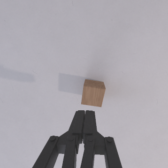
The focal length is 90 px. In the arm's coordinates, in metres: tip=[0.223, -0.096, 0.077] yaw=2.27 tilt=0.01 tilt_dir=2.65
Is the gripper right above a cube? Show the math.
Cube: pixel (93, 93)
Spot straight below the gripper: (87, 98)
Error right in the picture ≈ 0.009 m
Error up in the picture ≈ 0.011 m
Picture right, in the arm's axes = (cos(yaw), sin(yaw)) = (cos(2.27), sin(2.27)) = (-0.644, 0.765)
Picture up, in the arm's axes = (-sin(yaw), cos(yaw)) = (-0.765, -0.644)
Move = error right × picture right + error up × picture up = 0.009 × (-0.644, 0.765) + 0.011 × (-0.765, -0.644) = (-0.014, 0.000) m
Target = tip + move = (0.223, -0.096) + (-0.014, 0.000) = (0.209, -0.096) m
Distance to move = √((-0.014)² + 0.000²) = 0.014 m
Lined up (within 0.02 m)? 0.014 < 0.02, so yes
